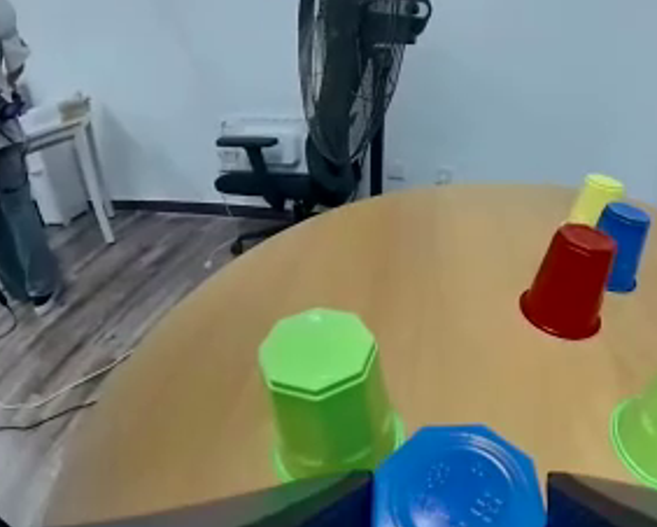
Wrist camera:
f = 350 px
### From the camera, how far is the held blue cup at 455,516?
roughly 0.071m

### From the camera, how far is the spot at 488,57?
roughly 1.374m

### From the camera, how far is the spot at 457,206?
roughly 0.452m

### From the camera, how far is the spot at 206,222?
roughly 2.365m

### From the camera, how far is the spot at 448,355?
roughly 0.227m

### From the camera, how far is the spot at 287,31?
roughly 1.695m

